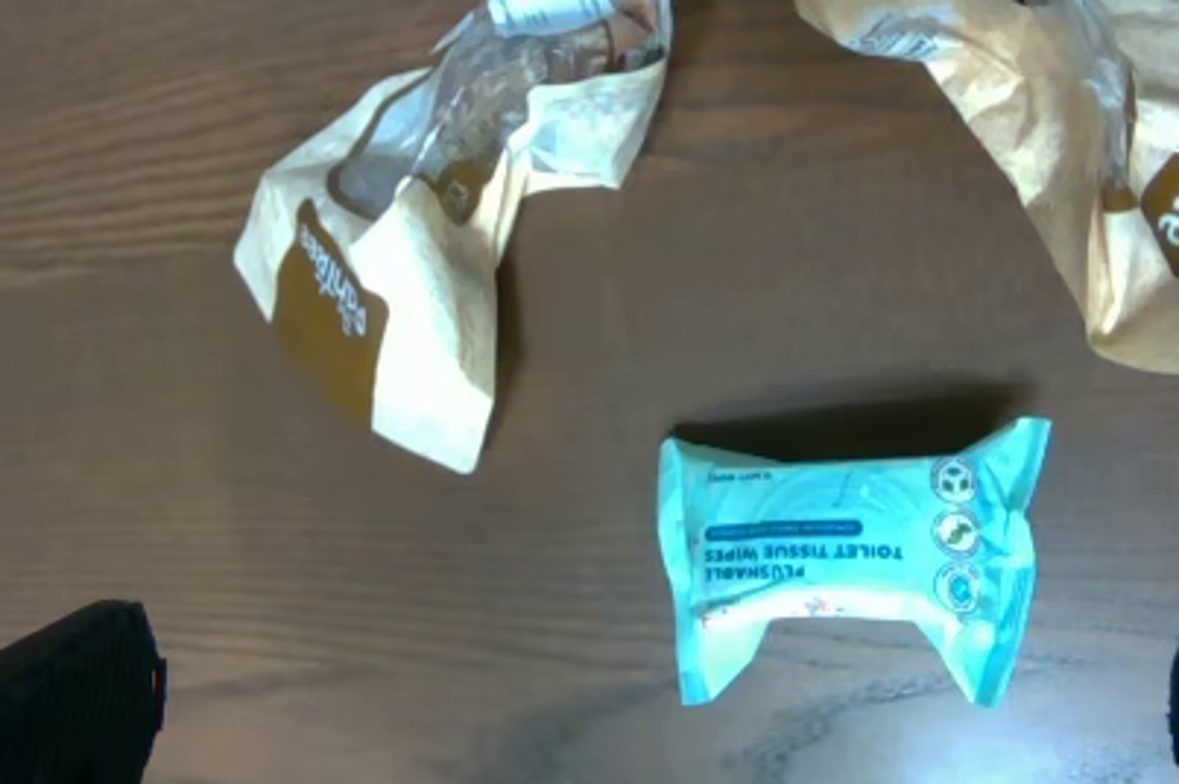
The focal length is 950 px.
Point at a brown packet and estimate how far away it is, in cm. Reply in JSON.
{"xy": [413, 264], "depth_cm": 32.0}
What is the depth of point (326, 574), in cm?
39.2
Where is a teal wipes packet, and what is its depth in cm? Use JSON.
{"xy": [864, 539], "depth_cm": 28.0}
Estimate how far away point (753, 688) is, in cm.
33.4
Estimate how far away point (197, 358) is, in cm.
41.8
